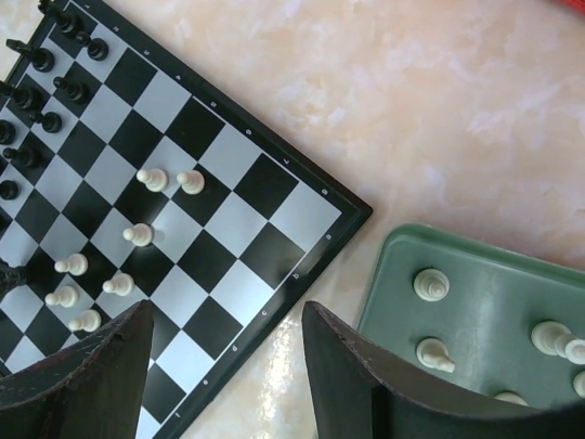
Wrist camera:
The forward distance from the fingertips along the gripper's axis to the board seen at [239, 248] is 0.100 m.
The straight-line distance between the gripper tips and the pale pawn seen at [155, 178] is 0.163 m.
Measured against the claw, the green tray seen at [504, 292] lies right.
The along-axis distance from the fingertips to the green tray seen at [504, 292] works out to 0.060 m.
